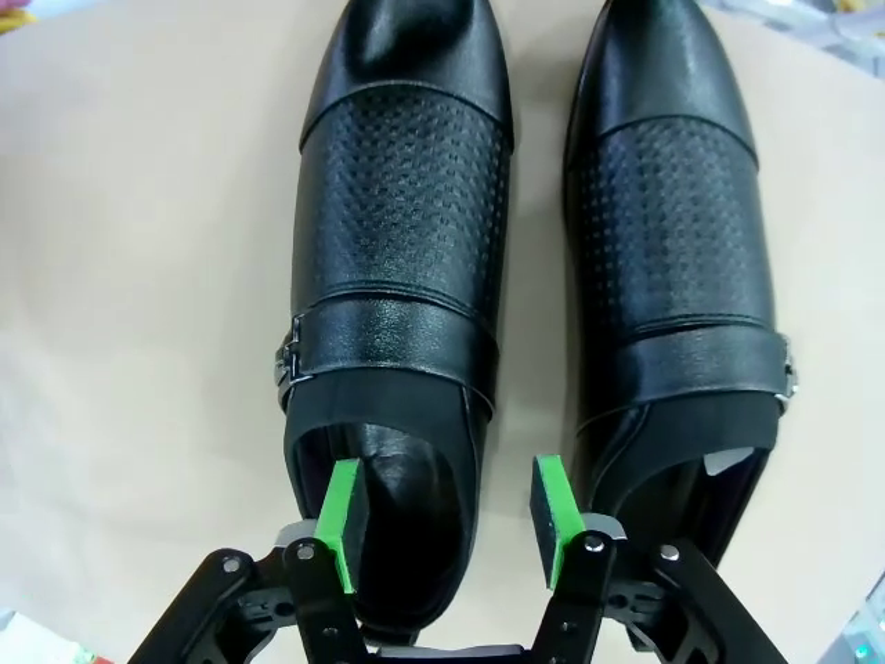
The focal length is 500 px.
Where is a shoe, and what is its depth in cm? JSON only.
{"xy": [389, 356], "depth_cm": 14.4}
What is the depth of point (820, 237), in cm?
20.0
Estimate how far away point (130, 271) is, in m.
0.230
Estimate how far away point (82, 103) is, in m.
0.198
